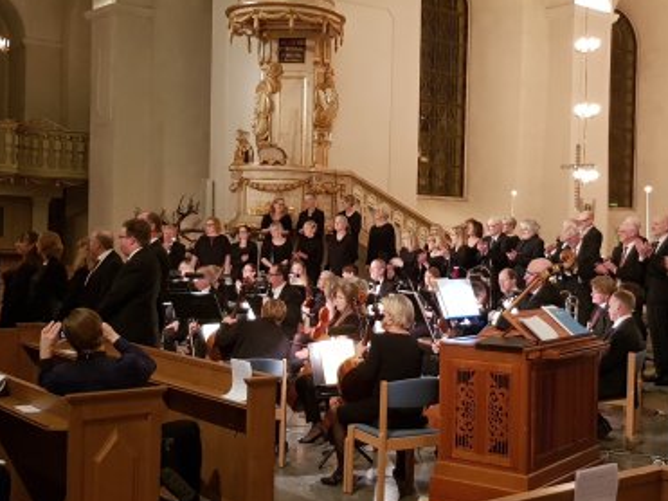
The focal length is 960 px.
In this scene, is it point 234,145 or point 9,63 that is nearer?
point 234,145

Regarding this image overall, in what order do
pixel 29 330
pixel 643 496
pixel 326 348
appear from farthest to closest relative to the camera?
pixel 29 330 → pixel 326 348 → pixel 643 496

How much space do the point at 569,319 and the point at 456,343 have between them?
2.58ft

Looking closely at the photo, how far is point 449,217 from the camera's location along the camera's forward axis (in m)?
18.6

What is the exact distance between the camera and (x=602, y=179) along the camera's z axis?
60.0ft

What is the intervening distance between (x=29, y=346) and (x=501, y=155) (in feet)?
40.6

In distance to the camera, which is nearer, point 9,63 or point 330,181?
point 330,181

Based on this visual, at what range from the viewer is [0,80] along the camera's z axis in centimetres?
2187

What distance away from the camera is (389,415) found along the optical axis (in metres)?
5.61

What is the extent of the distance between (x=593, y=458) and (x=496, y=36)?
13.9 metres

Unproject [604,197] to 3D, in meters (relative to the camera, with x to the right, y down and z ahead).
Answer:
(5.32, -1.05, 18.62)

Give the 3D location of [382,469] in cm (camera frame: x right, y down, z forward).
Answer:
(27, 119, 526)

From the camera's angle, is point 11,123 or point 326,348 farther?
point 11,123

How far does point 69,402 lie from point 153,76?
15.0 m

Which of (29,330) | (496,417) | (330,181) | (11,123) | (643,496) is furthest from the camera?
(11,123)

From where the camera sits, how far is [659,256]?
8.80 metres

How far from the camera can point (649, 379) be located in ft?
30.6

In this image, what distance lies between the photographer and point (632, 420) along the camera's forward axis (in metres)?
6.73

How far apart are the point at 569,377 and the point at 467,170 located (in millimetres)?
13690

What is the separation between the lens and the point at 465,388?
5322mm

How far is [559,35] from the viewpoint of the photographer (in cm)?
1789

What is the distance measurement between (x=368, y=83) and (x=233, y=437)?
1060 centimetres

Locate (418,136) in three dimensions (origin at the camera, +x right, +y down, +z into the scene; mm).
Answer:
(1525, -2055, 17250)
